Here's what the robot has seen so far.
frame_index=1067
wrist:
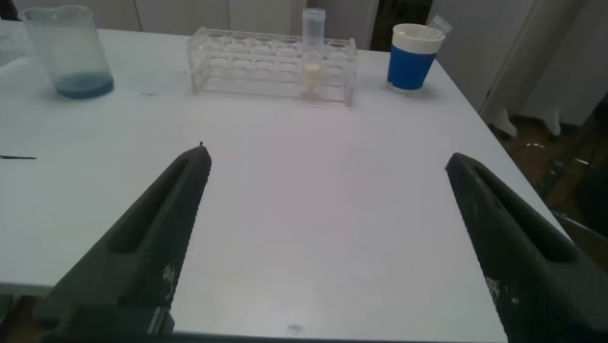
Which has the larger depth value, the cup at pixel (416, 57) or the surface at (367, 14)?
the surface at (367, 14)
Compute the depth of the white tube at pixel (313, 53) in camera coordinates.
about 17.6 inches
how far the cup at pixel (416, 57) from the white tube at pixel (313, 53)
about 6.2 inches
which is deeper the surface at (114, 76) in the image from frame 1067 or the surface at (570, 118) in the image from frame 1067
the surface at (570, 118) in the image from frame 1067
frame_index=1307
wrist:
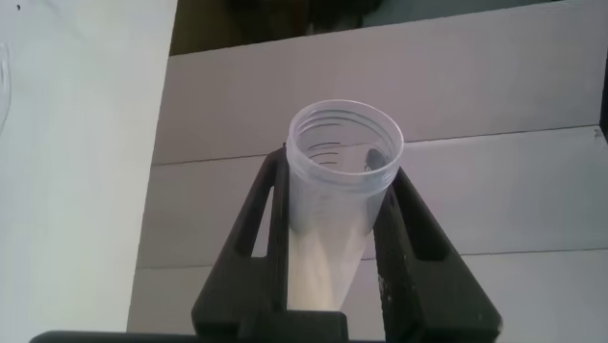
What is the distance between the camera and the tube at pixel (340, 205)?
about 3.8 inches
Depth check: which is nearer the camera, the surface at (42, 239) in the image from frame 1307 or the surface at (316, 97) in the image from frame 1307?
the surface at (42, 239) in the image from frame 1307
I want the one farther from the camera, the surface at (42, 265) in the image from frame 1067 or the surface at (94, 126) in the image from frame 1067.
the surface at (94, 126) in the image from frame 1067
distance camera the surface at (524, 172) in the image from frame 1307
about 40.4 inches
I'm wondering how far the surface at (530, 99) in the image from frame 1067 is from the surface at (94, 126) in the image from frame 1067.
about 83.1 inches
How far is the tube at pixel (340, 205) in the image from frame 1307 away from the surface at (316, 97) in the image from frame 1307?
about 41.5 inches
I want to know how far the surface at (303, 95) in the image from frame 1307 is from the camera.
about 44.1 inches
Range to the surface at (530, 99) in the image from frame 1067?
about 69.7 inches
